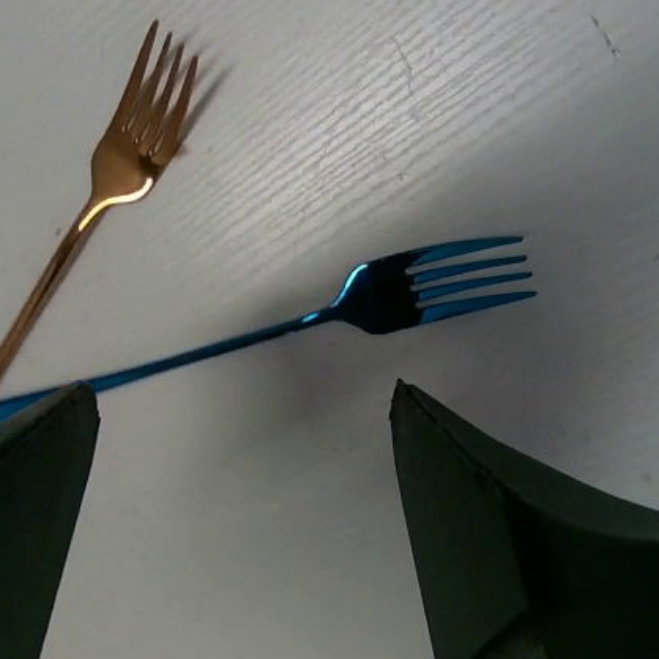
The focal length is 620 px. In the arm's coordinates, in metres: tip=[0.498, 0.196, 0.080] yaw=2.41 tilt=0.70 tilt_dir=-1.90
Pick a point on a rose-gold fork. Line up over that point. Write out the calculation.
Rose-gold fork: pixel (141, 139)
Spot straight below the gripper: (309, 338)
Offset right in the image: about -0.057 m
Offset up in the image: about 0.064 m
Image right, in the arm's axes = (cos(yaw), sin(yaw)) = (cos(2.41), sin(2.41)) = (-0.744, 0.668)
Image up, in the arm's axes = (-sin(yaw), cos(yaw)) = (-0.668, -0.744)
Move = offset right * image right + offset up * image up = -0.057 * (-0.744, 0.668) + 0.064 * (-0.668, -0.744) = (0.000, -0.086) m
New position = tip + move = (0.498, 0.196) + (0.000, -0.086) = (0.498, 0.110) m
Length of the move = sqrt(0.000^2 + (-0.086)^2) = 0.086 m
Already lined up (within 0.02 m)? 0.086 >= 0.02, so no
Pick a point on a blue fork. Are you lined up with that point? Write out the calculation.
Blue fork: pixel (393, 294)
Spot straight below the gripper: (309, 338)
Offset right in the image: about 0.027 m
Offset up in the image: about 0.016 m
Image right, in the arm's axes = (cos(yaw), sin(yaw)) = (cos(2.41), sin(2.41)) = (-0.744, 0.668)
Image up, in the arm's axes = (-sin(yaw), cos(yaw)) = (-0.668, -0.744)
Move = offset right * image right + offset up * image up = 0.027 * (-0.744, 0.668) + 0.016 * (-0.668, -0.744) = (-0.031, 0.006) m
New position = tip + move = (0.498, 0.196) + (-0.031, 0.006) = (0.467, 0.202) m
Length of the move = sqrt((-0.031)^2 + 0.006^2) = 0.032 m
Lined up (within 0.02 m)? 0.032 >= 0.02, so no
